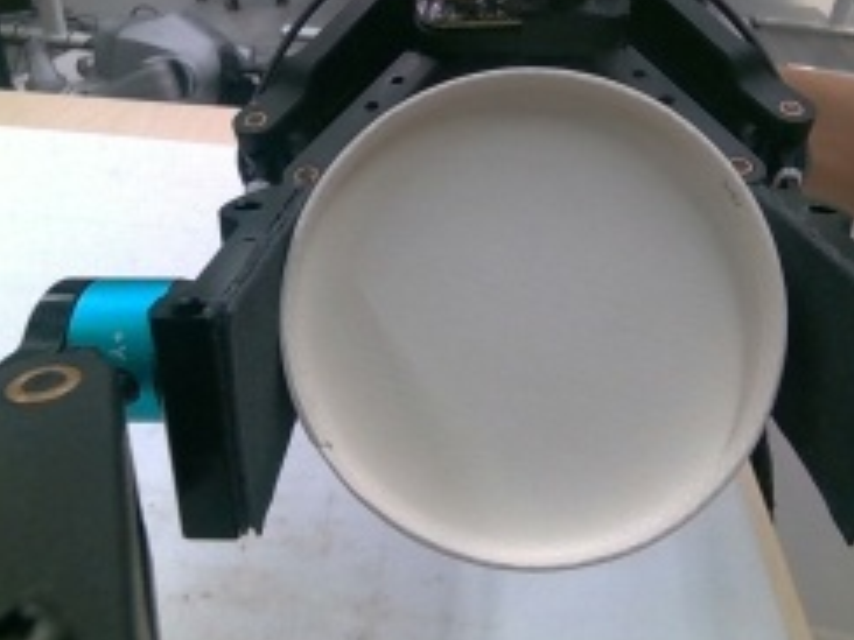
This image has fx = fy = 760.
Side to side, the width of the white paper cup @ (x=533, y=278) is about 56 millimetres.
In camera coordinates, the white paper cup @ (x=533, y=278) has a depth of 89 millimetres.
